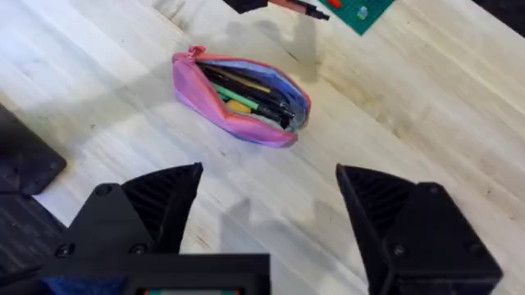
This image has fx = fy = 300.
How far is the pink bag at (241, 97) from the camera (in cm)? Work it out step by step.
Physical size ~ 21.6 cm
Edges: (173, 79), (308, 116)
Size in the image = sqrt((308 - 173)**2 + (116 - 79)**2) = 140 px
Depth = focal length * physical size / size in the image = 300 * 21.6 / 140 = 46.3 cm
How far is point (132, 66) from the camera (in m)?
0.51
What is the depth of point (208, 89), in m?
0.43
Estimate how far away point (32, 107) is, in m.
0.49
